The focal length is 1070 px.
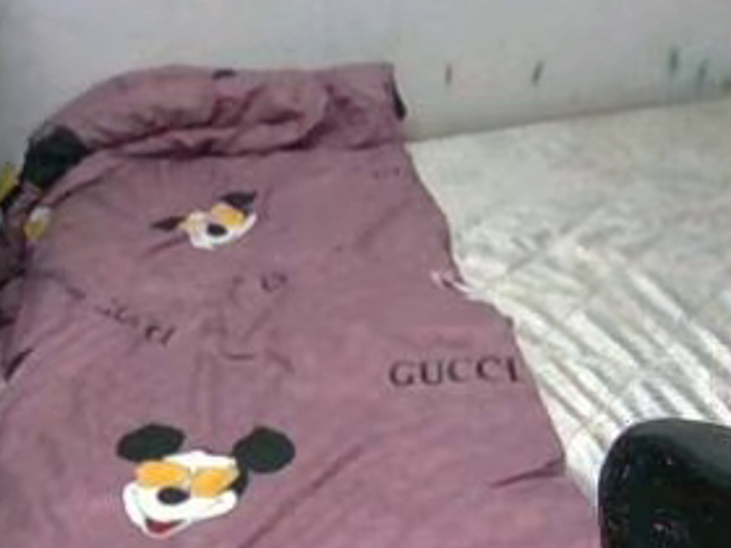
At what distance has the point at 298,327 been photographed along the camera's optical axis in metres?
0.906

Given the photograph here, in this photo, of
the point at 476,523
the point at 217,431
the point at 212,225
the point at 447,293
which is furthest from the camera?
the point at 212,225

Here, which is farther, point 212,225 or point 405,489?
point 212,225

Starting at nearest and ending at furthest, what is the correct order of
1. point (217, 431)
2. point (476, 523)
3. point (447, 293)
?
point (476, 523)
point (217, 431)
point (447, 293)

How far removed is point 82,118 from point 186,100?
0.130m

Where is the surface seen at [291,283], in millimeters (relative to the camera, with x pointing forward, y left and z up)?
(987, 71, -10)

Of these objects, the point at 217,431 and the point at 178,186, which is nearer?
the point at 217,431

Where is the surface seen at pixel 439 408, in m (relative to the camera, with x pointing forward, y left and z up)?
(0.790, -0.053, -0.100)

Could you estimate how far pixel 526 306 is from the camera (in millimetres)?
964

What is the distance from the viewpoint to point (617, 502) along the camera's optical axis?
10.0 centimetres

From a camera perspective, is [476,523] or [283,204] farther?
[283,204]

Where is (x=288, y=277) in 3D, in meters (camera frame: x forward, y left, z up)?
(0.994, 0.074, -0.005)

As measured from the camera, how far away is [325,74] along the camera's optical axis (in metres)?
1.323

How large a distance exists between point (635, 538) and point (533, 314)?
0.858 m

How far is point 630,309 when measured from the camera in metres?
0.943

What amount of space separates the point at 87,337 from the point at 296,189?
1.156 ft

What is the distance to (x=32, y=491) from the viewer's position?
73.7 centimetres

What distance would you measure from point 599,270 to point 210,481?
17.94 inches

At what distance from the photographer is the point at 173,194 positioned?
3.951ft

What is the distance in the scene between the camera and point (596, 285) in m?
0.991

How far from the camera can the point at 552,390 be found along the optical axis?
83.2 centimetres

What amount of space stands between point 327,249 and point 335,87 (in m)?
0.329

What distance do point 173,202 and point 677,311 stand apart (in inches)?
21.74
